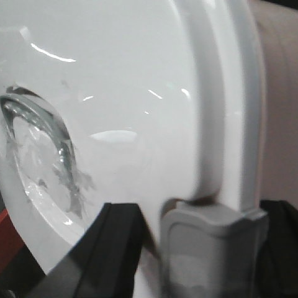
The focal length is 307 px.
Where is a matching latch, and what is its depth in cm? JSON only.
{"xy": [210, 242], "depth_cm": 8.0}
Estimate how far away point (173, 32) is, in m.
0.08
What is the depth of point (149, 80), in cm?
9.1
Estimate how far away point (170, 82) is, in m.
0.09
